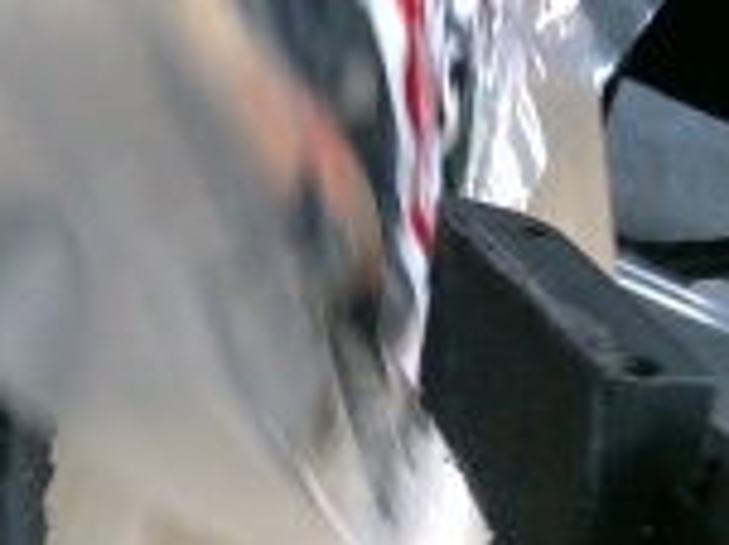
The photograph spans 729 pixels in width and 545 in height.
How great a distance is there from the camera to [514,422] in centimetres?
9.5

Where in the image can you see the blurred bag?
(267, 122)

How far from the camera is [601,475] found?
3.23 inches

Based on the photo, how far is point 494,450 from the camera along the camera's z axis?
0.324 feet

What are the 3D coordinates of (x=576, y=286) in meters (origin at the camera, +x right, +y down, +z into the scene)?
(0.017, 0.001, 0.094)

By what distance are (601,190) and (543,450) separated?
0.246 m

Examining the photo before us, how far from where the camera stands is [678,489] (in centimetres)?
8.2

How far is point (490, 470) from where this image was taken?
100 millimetres

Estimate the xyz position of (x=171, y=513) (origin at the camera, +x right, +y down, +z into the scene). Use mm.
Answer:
(-36, 45, 194)

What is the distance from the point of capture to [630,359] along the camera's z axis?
0.083 meters

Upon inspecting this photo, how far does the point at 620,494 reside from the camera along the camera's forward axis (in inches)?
3.26

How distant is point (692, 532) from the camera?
8.0cm
